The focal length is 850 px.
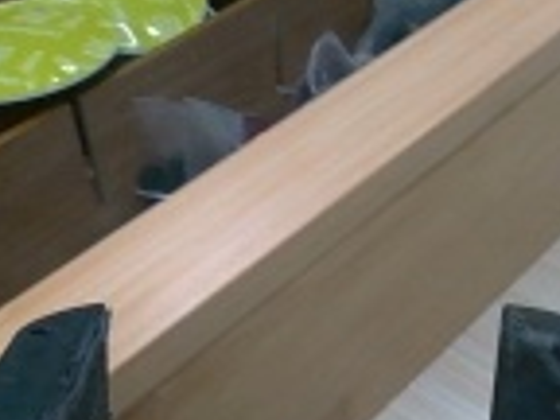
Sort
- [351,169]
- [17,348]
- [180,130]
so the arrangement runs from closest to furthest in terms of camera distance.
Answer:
[17,348]
[351,169]
[180,130]

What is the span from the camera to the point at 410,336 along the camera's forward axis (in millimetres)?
212

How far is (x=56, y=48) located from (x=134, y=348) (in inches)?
4.07

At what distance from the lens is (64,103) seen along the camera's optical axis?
0.200m

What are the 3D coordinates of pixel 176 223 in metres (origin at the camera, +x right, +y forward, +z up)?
(-0.018, 0.150, -0.003)

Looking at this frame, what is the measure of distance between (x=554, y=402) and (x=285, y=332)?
8.2cm

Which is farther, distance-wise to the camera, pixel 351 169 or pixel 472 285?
pixel 472 285

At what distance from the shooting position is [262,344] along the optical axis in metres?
0.157

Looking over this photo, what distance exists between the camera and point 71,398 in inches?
3.11

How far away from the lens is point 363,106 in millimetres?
175

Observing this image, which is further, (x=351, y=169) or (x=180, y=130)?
(x=180, y=130)

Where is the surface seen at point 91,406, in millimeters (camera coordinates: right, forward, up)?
(-20, 87, -21)

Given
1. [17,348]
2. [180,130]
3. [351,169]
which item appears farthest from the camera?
[180,130]

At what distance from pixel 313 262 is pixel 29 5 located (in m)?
0.121

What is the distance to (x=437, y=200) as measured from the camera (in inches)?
7.38

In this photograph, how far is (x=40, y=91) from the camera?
0.193m

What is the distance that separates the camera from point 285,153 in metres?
0.165

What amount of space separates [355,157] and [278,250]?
28 mm

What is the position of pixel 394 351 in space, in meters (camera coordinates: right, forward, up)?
(0.028, 0.210, -0.036)

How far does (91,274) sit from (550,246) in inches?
6.72

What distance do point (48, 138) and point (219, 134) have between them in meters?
0.042

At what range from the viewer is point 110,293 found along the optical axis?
0.137m
